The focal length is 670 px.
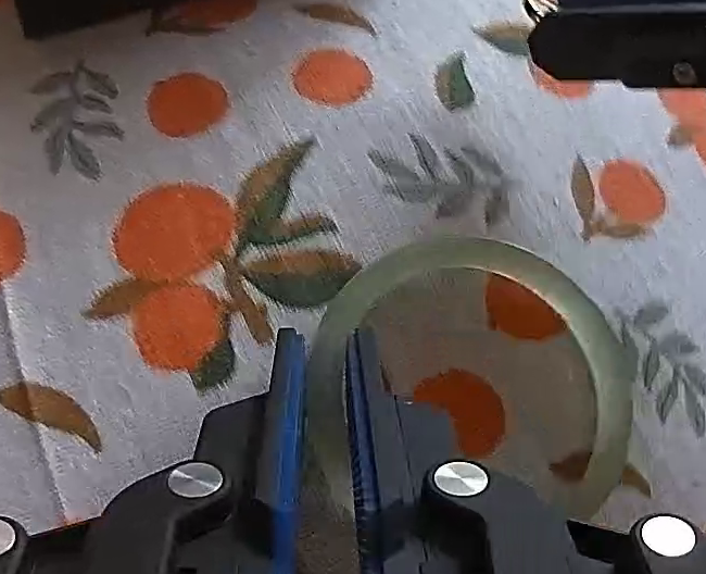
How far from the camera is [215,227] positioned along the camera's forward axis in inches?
5.81

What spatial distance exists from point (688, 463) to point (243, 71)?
14.9cm

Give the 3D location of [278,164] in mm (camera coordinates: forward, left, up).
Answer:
(157, 18, 29)

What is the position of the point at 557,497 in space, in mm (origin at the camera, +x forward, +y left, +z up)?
(134, -43, -46)

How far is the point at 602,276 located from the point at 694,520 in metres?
0.065

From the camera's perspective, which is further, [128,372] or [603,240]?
[603,240]

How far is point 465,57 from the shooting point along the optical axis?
0.599ft

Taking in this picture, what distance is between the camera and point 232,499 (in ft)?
0.273

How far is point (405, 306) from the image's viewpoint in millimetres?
147

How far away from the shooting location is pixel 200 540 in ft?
0.254

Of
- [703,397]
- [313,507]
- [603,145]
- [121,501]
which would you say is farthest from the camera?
[603,145]

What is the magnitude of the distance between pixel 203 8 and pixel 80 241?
0.261 ft

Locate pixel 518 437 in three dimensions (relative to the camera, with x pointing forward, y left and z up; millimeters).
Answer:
(139, -35, -33)

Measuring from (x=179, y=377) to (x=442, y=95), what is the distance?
101 millimetres

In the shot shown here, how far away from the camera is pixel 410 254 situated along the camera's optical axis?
0.151 m

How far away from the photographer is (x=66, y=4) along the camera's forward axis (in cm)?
15.4

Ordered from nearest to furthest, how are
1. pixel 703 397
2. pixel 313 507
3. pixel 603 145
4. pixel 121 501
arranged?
pixel 121 501 → pixel 313 507 → pixel 703 397 → pixel 603 145

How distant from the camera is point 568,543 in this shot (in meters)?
0.074

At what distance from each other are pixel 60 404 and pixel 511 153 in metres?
0.125

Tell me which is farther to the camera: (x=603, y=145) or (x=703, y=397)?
(x=603, y=145)

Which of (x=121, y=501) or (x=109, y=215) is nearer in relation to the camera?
(x=121, y=501)

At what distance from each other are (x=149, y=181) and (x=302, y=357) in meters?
0.061

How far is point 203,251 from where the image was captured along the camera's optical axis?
14.5 centimetres
